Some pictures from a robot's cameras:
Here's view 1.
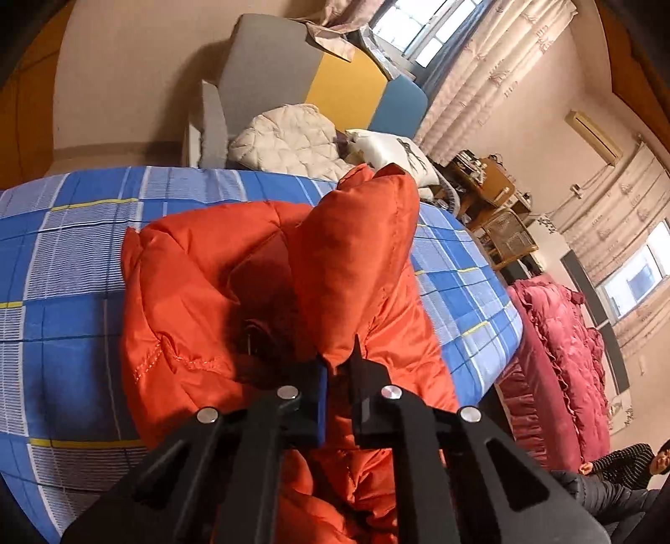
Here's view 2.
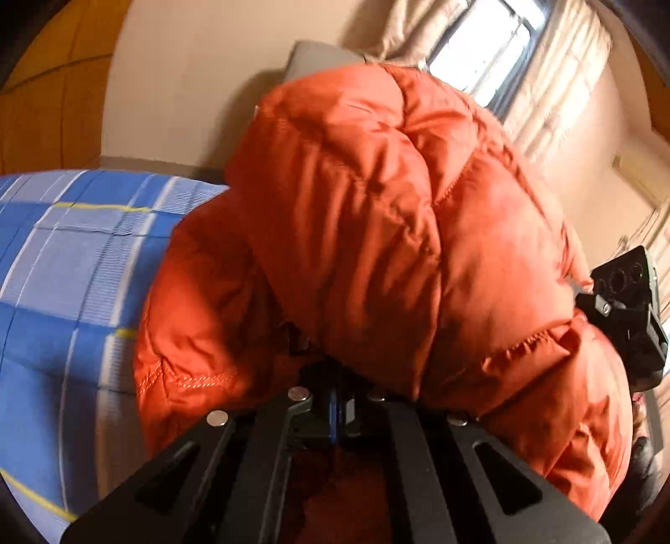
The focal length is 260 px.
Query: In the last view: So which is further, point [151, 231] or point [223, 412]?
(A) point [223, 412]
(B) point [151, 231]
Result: B
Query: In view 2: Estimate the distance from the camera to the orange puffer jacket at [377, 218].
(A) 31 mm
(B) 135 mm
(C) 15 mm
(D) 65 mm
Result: D
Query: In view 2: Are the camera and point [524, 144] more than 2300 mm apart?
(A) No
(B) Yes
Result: A
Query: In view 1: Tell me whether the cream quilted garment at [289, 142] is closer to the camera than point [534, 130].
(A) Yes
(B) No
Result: A
